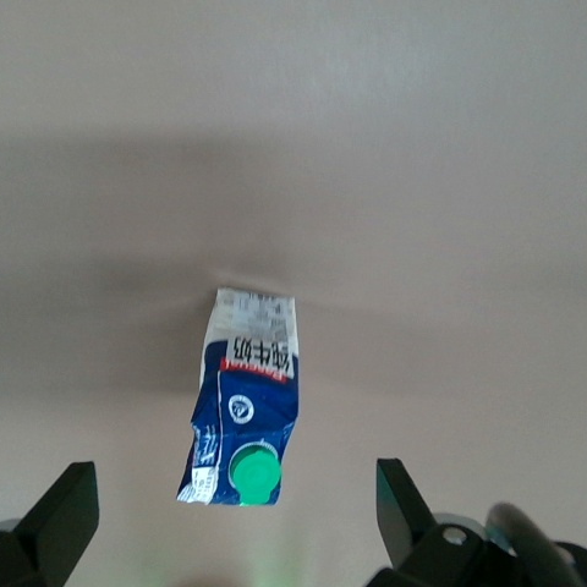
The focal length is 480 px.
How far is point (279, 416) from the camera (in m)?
0.300
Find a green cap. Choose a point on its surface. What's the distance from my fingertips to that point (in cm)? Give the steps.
Where the fingertips would meet: at (237, 467), depth ~ 16.4 cm
Green cap: at (256, 471), depth ~ 29.2 cm
Forward = object depth - fingertip depth = 29.2 - 16.4 = 12.8 cm
Right of the fingertips ~ 0.3 cm
Down from the fingertips ~ 4.9 cm
Distance = sqrt(forward**2 + right**2 + down**2) = sqrt(12.8**2 + 0.3**2 + 4.9**2) = 13.7 cm
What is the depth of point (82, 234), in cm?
43.9
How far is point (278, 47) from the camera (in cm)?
38.2
